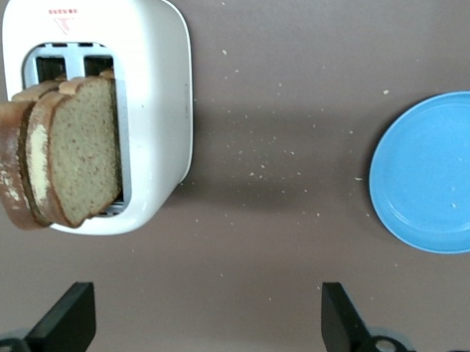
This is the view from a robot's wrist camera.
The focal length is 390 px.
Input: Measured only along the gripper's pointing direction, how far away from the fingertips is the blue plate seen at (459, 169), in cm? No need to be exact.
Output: 30
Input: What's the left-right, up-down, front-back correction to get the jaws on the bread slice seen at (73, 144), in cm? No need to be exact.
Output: 10 left, 5 up, 11 forward
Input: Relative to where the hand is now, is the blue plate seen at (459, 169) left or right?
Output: right
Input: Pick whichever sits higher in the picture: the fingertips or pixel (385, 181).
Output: pixel (385, 181)
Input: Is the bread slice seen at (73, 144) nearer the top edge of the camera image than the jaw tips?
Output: yes
